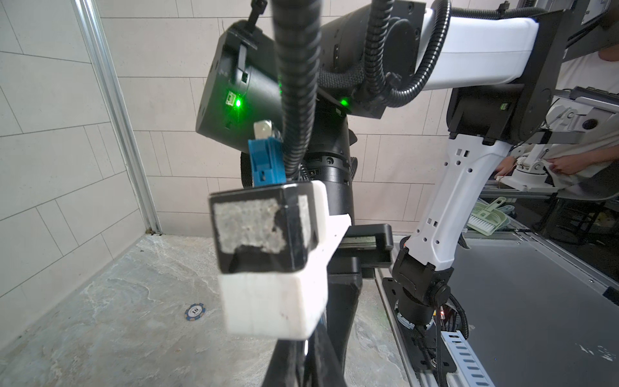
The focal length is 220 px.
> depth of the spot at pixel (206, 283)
536 mm
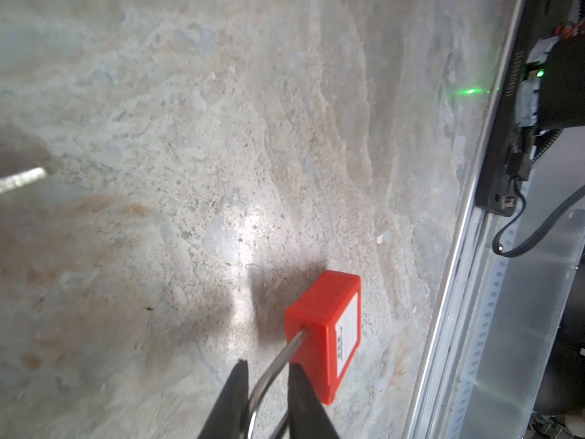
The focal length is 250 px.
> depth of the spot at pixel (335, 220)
140 mm
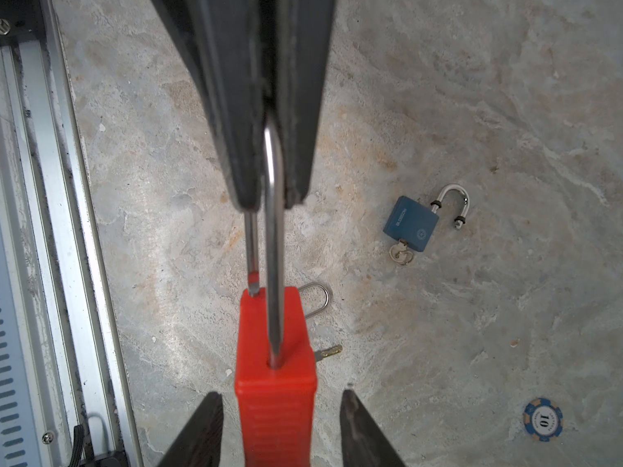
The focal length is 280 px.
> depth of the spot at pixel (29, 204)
252 mm
